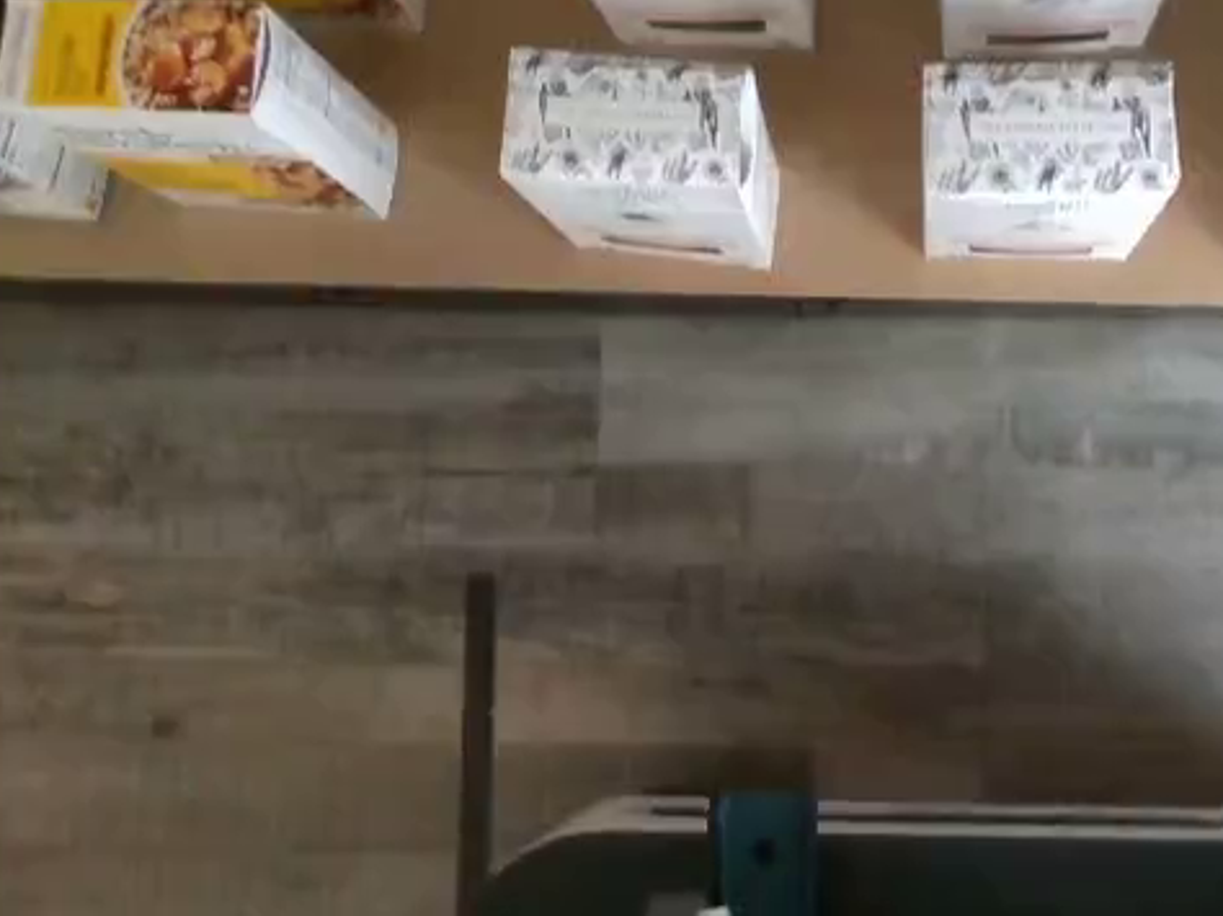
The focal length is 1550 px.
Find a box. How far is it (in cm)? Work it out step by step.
Pixel: (1051, 161)
Edge pixels: (924, 161), (1177, 161)
Apparent span = 1177 − 924 = 253 px
Real span ≈ 12.0 cm
Depth = focal length × real span ÷ apparent span = 1550 × 12.0 ÷ 253 = 73.5 cm
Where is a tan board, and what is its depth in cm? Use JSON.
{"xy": [839, 104], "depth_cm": 95.1}
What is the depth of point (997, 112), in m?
0.751
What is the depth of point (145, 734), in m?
0.980
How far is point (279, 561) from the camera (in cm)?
99.1
